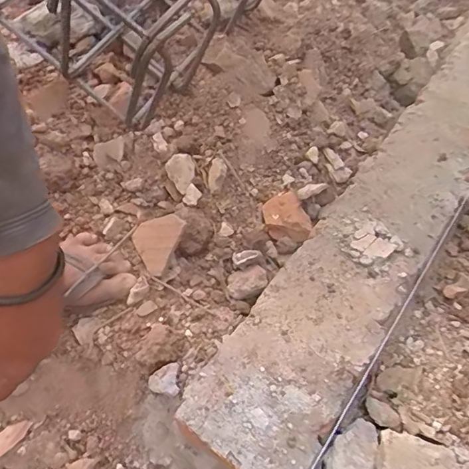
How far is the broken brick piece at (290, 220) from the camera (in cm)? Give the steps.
Opposite edges: (273, 197), (300, 243)
Real size ≈ 8.1 cm
Size in the image = √((300 − 273)² + (243 − 197)²) = 53 px
Focal length ≈ 450 px
Depth = focal length × real size ÷ size in the image = 450 × 8.1 ÷ 53 = 68.8 cm
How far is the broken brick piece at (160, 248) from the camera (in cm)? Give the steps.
Opposite edges: (177, 215), (148, 272)
Real size ≈ 9.4 cm
Size in the image = √((177 − 148)² + (272 − 215)²) = 64 px
Depth = focal length × real size ÷ size in the image = 450 × 9.4 ÷ 64 = 66.1 cm
